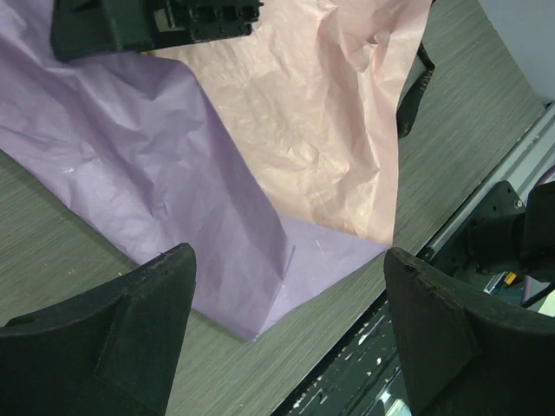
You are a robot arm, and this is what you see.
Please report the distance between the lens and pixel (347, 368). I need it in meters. 0.351
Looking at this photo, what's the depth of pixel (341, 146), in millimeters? 382
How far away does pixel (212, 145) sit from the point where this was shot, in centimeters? 26.3
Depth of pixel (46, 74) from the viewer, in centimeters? 22.7
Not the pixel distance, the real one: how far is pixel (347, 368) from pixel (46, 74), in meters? 0.333
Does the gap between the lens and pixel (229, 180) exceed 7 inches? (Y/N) Y
